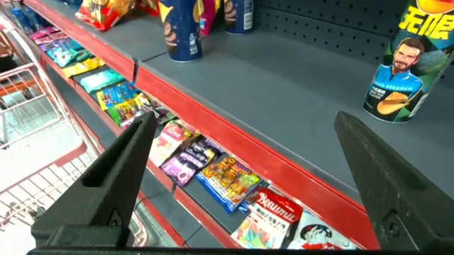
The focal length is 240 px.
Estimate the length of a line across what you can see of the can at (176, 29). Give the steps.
True span ≈ 6.2 cm
Edges: (164, 31), (199, 28)
Apparent span = √((199 - 164)² + (31 - 28)²) = 35 px
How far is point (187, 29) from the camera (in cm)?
40.2
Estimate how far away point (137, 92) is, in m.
1.060
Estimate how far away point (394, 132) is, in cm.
30.3
